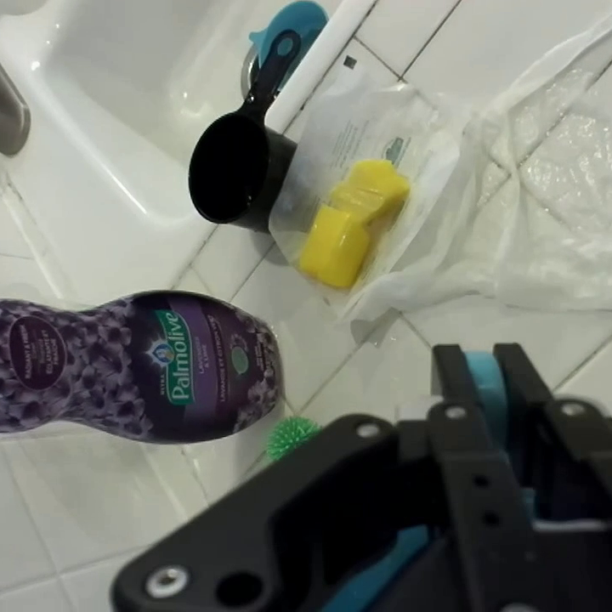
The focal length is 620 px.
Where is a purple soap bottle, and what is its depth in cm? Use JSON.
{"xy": [149, 366], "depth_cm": 36.5}
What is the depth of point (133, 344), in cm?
36.0
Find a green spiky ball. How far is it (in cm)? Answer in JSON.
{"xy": [285, 430], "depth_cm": 41.9}
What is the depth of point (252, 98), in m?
0.418
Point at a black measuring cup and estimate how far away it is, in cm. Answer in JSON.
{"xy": [244, 154], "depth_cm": 44.4}
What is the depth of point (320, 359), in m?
0.448
